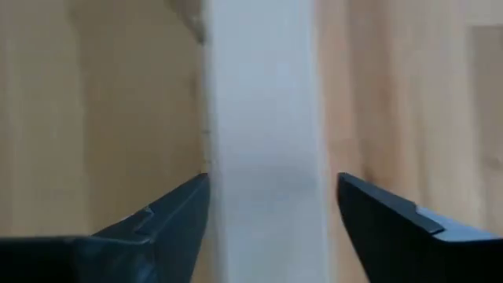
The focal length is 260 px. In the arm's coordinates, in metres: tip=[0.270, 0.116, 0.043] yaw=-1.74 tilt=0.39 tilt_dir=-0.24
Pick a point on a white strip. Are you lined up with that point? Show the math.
White strip: pixel (268, 160)
Where the gripper would land: (265, 173)
Gap right in the picture ≈ 0.002 m
Gap up in the picture ≈ 0.008 m
Picture right, in the arm's axes = (cos(yaw), sin(yaw)) = (cos(-1.74), sin(-1.74)) = (-0.168, -0.986)
Picture up, in the arm's axes = (-sin(yaw), cos(yaw)) = (0.986, -0.168)
Move = gap right · picture right + gap up · picture up = 0.002 · (-0.168, -0.986) + 0.008 · (0.986, -0.168) = (0.008, -0.003) m
Goal = tip + move = (0.270, 0.116) + (0.008, -0.003) = (0.278, 0.113) m
Length of the move = √(0.008² + (-0.003)²) = 0.009 m
Lined up (within 0.02 m)? 0.009 < 0.02, so yes
